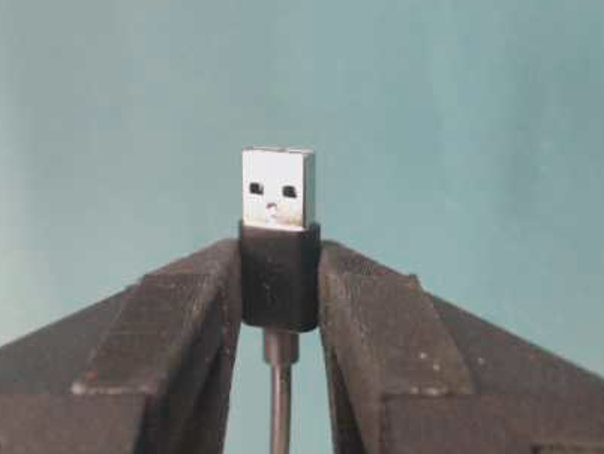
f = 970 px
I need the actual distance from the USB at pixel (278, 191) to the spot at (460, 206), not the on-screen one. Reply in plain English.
The straight-line distance between the USB at pixel (278, 191) and the spot at (460, 206) is 6.7 cm.
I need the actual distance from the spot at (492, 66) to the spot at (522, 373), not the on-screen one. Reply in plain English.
The straight-line distance between the spot at (492, 66) and the spot at (522, 373) is 13.0 cm.
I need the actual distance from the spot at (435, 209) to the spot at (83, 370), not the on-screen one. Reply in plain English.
The straight-line distance between the spot at (435, 209) and the spot at (83, 370) is 13.5 cm.
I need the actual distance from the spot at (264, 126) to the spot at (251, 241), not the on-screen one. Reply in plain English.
The straight-line distance between the spot at (264, 126) and the spot at (251, 241) is 6.2 cm.
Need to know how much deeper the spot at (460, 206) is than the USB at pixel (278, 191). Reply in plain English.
Along the optical axis, the spot at (460, 206) is offset behind the USB at pixel (278, 191) by 5.5 cm.
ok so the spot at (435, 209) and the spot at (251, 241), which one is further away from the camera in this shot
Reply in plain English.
Between the spot at (251, 241) and the spot at (435, 209), the one that lies farther from the camera is the spot at (435, 209).
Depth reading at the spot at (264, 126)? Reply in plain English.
The spot at (264, 126) has a depth from the camera of 21.3 cm.
